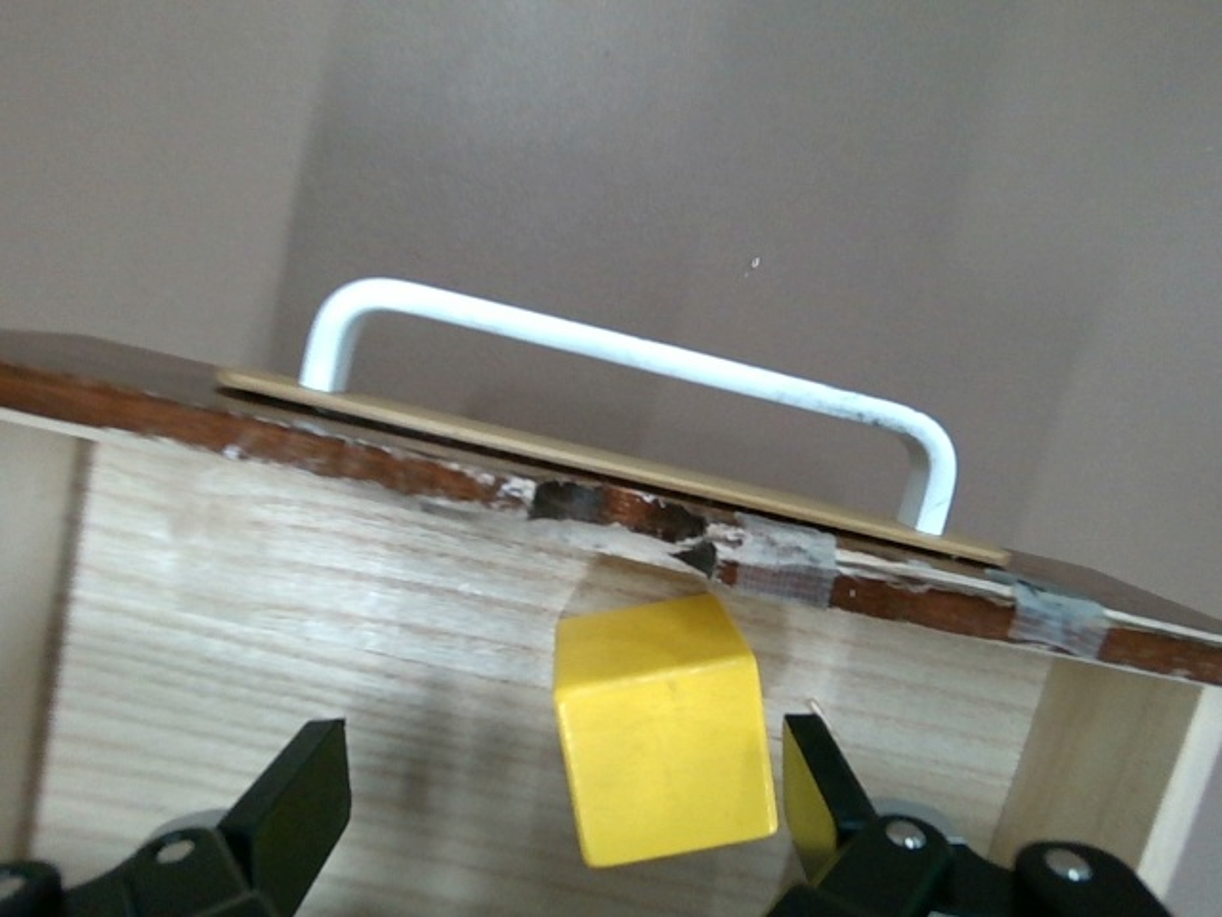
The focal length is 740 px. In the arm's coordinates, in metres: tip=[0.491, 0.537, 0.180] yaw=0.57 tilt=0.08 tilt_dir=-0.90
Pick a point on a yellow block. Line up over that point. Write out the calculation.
Yellow block: at (659, 705)
Spot straight below the gripper: (568, 712)
Offset right in the picture ≈ 0.021 m
Offset up in the picture ≈ 0.001 m
Picture right, in the arm's axes = (cos(yaw), sin(yaw)) = (cos(0.57), sin(0.57)) = (0.842, 0.540)
Picture up, in the arm's axes = (-sin(yaw), cos(yaw)) = (-0.540, 0.842)
Move = offset right × picture right + offset up × picture up = 0.021 × (0.842, 0.540) + 0.001 × (-0.540, 0.842) = (0.017, 0.012) m
Target = tip + move = (0.491, 0.537) + (0.017, 0.012) = (0.508, 0.549) m
Length of the move = √(0.017² + 0.012²) = 0.021 m
Already lined up (within 0.02 m)? 0.021 ≥ 0.02, so no
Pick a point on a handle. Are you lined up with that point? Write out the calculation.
Handle: at (346, 310)
Spot straight below the gripper: (568, 712)
Offset right in the picture ≈ -0.051 m
Offset up in the picture ≈ 0.092 m
Picture right, in the arm's axes = (cos(yaw), sin(yaw)) = (cos(0.57), sin(0.57)) = (0.842, 0.540)
Picture up, in the arm's axes = (-sin(yaw), cos(yaw)) = (-0.540, 0.842)
Move = offset right × picture right + offset up × picture up = -0.051 × (0.842, 0.540) + 0.092 × (-0.540, 0.842) = (-0.093, 0.050) m
Target = tip + move = (0.491, 0.537) + (-0.093, 0.050) = (0.398, 0.587) m
Length of the move = √((-0.093)² + 0.050²) = 0.106 m
Lined up (within 0.02 m)? 0.106 ≥ 0.02, so no
